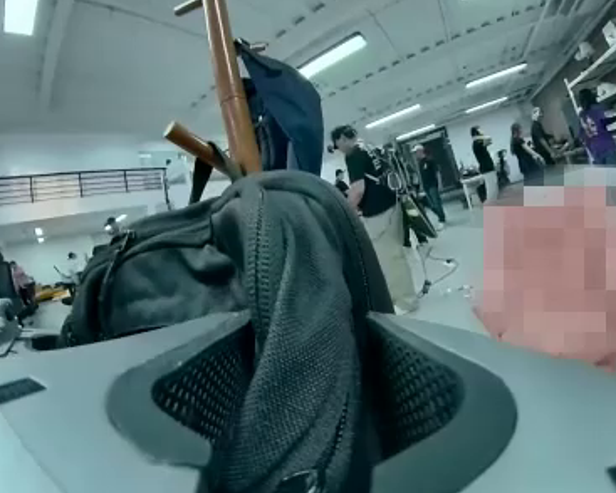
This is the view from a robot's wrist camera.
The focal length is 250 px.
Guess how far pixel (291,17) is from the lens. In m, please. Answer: approx. 1.815m
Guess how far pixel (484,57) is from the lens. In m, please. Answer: approx. 3.106m
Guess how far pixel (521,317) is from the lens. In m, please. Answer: approx. 0.880m
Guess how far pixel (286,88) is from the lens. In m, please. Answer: approx. 0.255m
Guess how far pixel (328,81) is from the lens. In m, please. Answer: approx. 3.268m
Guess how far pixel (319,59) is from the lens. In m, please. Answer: approx. 2.129m
